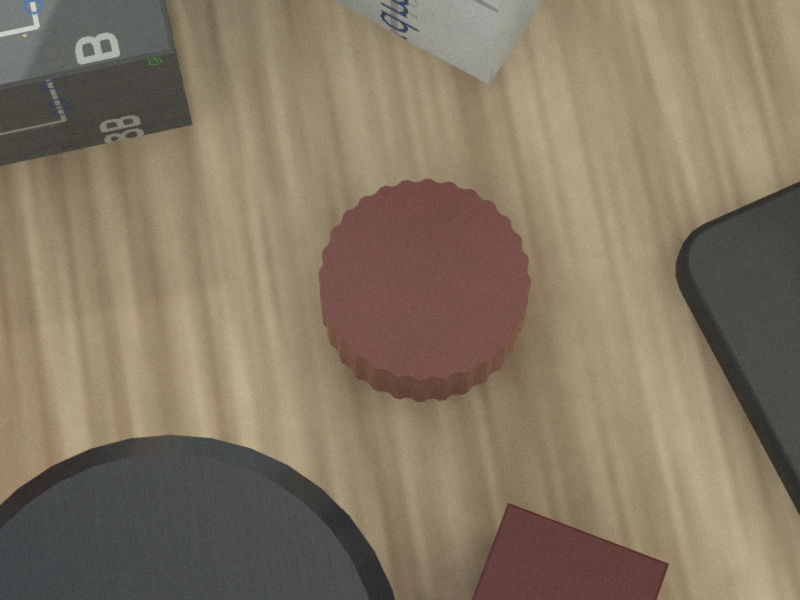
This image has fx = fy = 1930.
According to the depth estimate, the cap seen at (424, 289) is forty-one centimetres from the camera.
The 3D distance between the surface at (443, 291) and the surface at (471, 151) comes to four centimetres.
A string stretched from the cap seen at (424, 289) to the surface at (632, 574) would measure eight centimetres.
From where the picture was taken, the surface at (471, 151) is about forty-four centimetres away.
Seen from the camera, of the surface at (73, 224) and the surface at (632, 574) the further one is the surface at (73, 224).
